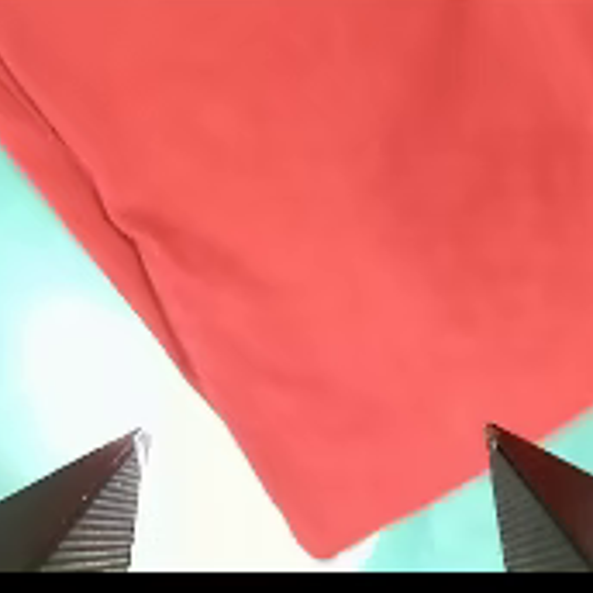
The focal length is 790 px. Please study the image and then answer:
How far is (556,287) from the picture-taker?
297 millimetres

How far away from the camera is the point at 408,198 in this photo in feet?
0.97

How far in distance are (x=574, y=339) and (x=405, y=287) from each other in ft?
0.22

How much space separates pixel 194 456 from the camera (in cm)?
32.3

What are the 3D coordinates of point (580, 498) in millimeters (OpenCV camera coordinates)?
(46, 33, 129)

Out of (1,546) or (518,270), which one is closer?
(1,546)

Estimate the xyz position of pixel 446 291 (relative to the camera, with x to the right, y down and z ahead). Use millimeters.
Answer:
(57, -2, 301)

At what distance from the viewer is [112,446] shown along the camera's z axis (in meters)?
0.15

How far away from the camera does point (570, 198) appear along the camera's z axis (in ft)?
0.96

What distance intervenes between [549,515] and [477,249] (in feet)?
0.57

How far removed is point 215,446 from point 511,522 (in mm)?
188

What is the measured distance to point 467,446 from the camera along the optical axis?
309 millimetres

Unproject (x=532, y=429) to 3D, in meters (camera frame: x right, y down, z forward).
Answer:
(0.091, 0.051, 0.306)

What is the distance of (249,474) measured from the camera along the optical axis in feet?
1.06

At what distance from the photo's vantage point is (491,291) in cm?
30.0

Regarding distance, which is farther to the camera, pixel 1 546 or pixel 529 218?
pixel 529 218

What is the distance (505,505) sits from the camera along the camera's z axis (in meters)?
0.16

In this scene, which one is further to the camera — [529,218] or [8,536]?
[529,218]

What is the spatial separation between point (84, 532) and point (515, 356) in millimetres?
211

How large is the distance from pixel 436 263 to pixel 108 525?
19.0 centimetres

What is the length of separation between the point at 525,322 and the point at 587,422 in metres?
0.05
